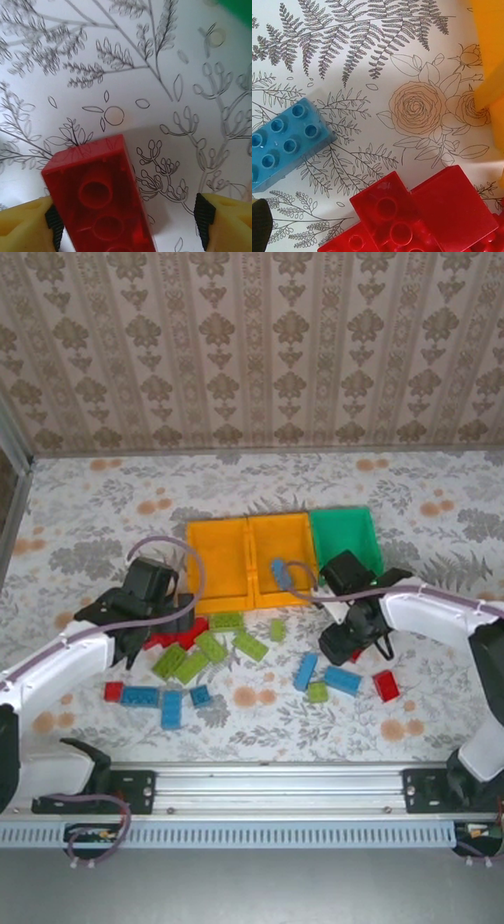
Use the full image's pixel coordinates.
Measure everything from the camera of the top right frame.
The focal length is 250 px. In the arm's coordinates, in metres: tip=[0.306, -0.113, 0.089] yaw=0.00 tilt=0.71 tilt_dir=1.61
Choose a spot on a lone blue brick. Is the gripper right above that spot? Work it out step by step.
Lone blue brick: pixel (281, 144)
Where the gripper would land: (395, 200)
Error right in the picture ≈ -0.072 m
Error up in the picture ≈ 0.034 m
Picture right, in the arm's axes = (cos(yaw), sin(yaw)) = (cos(0.00), sin(0.00)) = (1.000, 0.000)
Picture up, in the arm's axes = (-sin(yaw), cos(yaw)) = (0.000, 1.000)
Move = error right * picture right + error up * picture up = -0.072 * (1.000, 0.000) + 0.034 * (0.000, 1.000) = (-0.072, 0.034) m
New position = tip + move = (0.306, -0.113) + (-0.072, 0.034) = (0.234, -0.079) m
Distance to move = sqrt((-0.072)^2 + 0.034^2) = 0.080 m
Lined up (within 0.02 m)? 0.080 >= 0.02, so no
